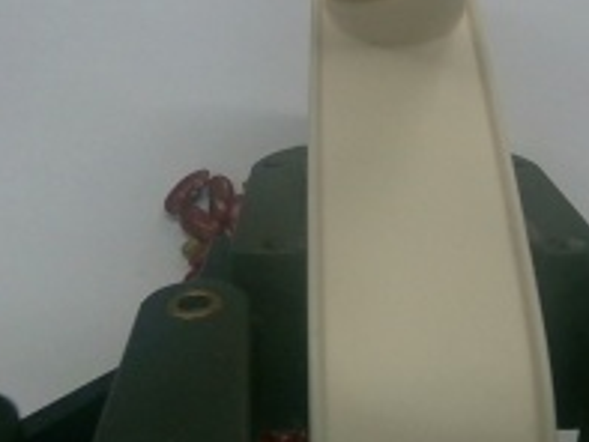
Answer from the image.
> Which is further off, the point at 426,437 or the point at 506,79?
The point at 506,79
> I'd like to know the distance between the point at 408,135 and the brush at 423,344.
About 29 mm
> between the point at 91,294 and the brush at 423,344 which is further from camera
The point at 91,294
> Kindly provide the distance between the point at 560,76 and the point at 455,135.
About 154 mm
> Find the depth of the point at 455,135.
About 84 mm
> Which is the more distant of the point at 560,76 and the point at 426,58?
The point at 560,76
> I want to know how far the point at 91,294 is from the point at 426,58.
About 122 mm
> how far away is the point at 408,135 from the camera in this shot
About 85 mm
